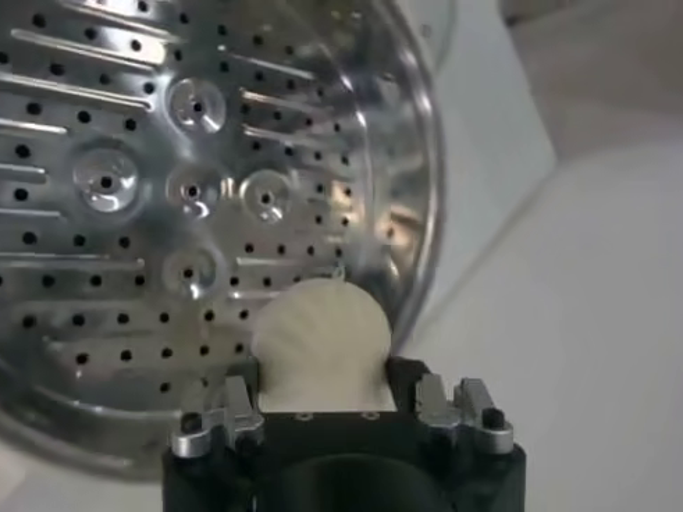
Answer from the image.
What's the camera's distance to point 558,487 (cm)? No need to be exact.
38 cm

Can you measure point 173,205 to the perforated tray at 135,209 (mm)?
24 mm

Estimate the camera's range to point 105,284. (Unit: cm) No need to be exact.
27 cm

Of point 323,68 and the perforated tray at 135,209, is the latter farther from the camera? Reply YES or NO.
NO

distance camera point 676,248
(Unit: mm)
506 mm

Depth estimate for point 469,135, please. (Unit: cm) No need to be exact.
61 cm

